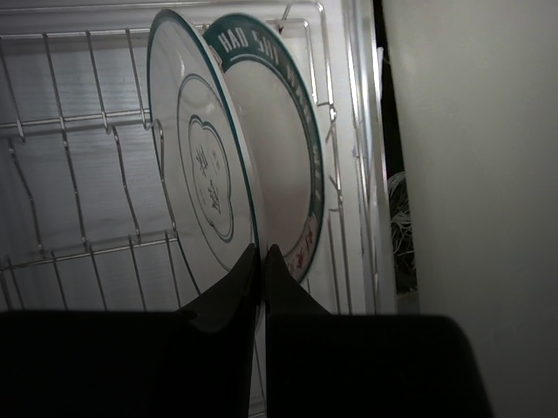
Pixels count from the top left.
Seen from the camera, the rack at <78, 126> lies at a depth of 28.7 centimeters.
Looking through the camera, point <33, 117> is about 27.9 centimeters away.
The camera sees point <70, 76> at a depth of 28.1 centimeters.
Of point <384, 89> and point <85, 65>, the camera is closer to point <85, 65>.
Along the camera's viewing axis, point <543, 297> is 24.7 centimeters out.
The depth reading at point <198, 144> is 18.9 centimeters.
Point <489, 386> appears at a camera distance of 31.8 centimeters.
